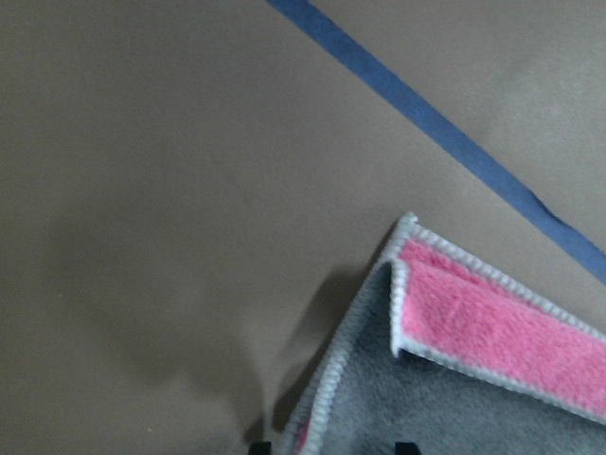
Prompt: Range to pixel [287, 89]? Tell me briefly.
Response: I'd say 16.4 cm.

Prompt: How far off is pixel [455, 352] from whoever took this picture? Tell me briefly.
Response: Its depth is about 16.0 cm.

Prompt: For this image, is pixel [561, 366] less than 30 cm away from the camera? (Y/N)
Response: Y.

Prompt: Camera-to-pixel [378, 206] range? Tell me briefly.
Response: I'd estimate 16.9 cm.

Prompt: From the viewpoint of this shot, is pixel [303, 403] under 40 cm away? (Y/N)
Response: Y.

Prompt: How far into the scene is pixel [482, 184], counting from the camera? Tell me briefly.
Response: 17.5 cm, roughly.

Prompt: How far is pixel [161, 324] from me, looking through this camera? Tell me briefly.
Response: Pixel [161, 324] sits about 16.1 cm away.

